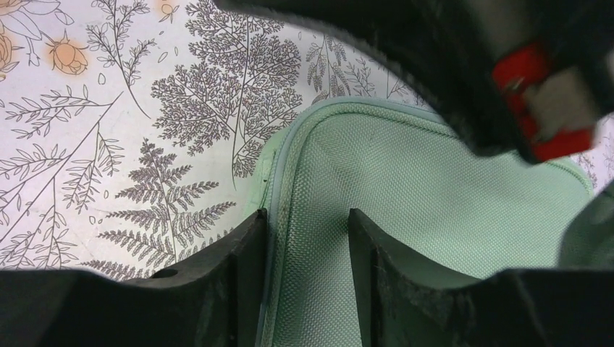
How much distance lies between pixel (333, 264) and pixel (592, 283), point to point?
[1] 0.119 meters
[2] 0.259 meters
[1] 0.119 meters
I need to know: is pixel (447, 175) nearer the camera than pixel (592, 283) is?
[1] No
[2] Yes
[1] No
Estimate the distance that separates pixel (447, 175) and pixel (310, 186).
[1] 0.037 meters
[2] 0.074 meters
[2] 0.074 meters
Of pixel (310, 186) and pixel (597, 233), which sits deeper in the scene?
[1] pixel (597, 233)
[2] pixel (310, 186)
[2] pixel (310, 186)
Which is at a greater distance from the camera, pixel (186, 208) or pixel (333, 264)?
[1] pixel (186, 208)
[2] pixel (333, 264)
[1] pixel (186, 208)
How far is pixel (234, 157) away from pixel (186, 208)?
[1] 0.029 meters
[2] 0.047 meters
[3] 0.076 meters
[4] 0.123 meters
[2] 0.047 meters
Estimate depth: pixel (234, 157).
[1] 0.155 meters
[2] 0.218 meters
[2] 0.218 meters
